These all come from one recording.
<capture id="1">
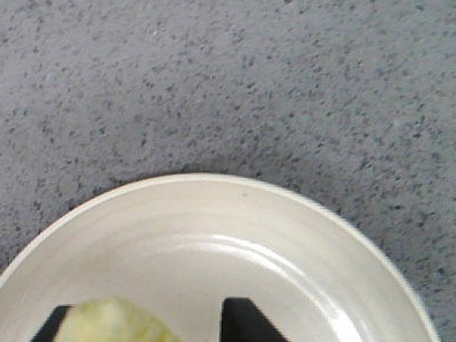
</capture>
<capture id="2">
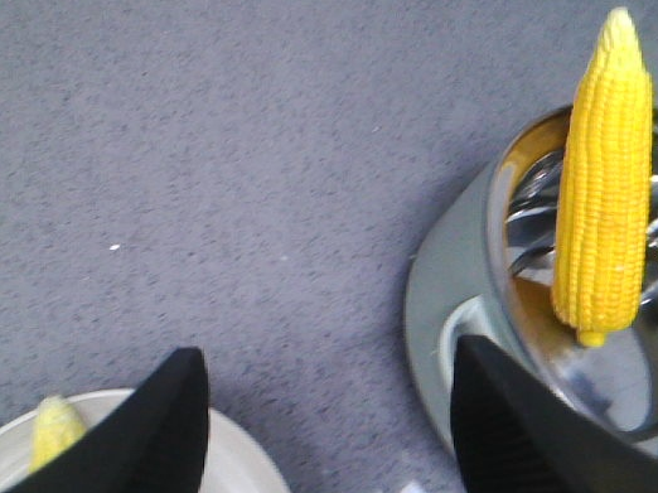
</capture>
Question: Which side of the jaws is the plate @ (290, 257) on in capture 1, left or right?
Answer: right

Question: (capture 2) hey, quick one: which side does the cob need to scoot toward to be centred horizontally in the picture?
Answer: left

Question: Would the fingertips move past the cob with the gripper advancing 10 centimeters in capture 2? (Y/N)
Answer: N

